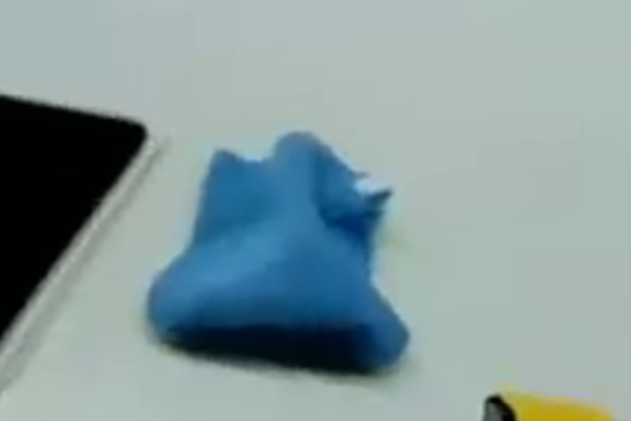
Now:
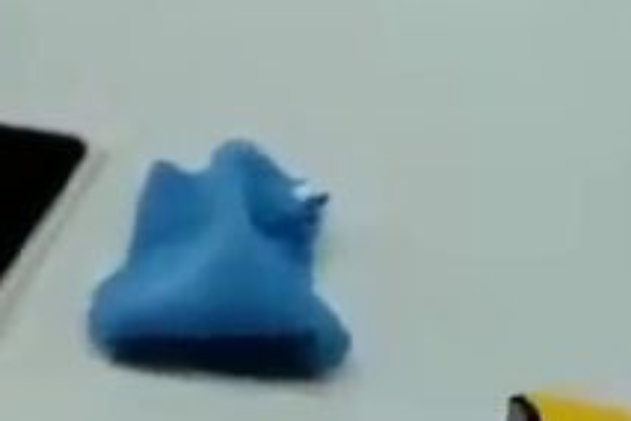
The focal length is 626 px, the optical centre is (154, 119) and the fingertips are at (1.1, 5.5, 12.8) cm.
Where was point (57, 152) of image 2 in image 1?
[117, 137]
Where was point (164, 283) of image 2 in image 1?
[223, 272]
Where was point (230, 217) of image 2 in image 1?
[292, 209]
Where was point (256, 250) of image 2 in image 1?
[316, 243]
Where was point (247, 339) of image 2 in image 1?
[304, 331]
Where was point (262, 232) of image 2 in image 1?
[323, 225]
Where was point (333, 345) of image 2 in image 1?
[390, 340]
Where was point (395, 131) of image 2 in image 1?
[454, 129]
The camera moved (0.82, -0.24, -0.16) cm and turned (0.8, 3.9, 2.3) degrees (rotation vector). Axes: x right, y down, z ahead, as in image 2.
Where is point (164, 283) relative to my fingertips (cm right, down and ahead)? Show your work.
Match in image 1: (223, 272)
Lens distortion: too large to triangulate
Estimated depth ≈ 20.3 cm
Right of the camera = (x - centre x) · depth / focal length = (164 - 154) · 20.3 / 626 = 0.3 cm
Down from the camera = (y - centre y) · depth / focal length = (283 - 119) · 20.3 / 626 = 5.3 cm
From the fingertips = (right, down, depth) - fingertips = (0.3, 5.3, 20.3) - (1.1, 5.5, 12.8) = (-0.8, -0.2, 7.5) cm
Between the fingers? no
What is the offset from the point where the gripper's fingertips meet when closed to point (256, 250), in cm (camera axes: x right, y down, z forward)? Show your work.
Match in image 1: (316, 243)
Lens distortion: too large to triangulate
Estimated depth ≈ 20.2 cm
Right of the camera = (x - centre x) · depth / focal length = (256 - 154) · 20.2 / 626 = 3.3 cm
Down from the camera = (y - centre y) · depth / focal length = (250 - 119) · 20.2 / 626 = 4.2 cm
From the fingertips = (right, down, depth) - fingertips = (3.3, 4.2, 20.2) - (1.1, 5.5, 12.8) = (2.2, -1.3, 7.4) cm
Between the fingers? no
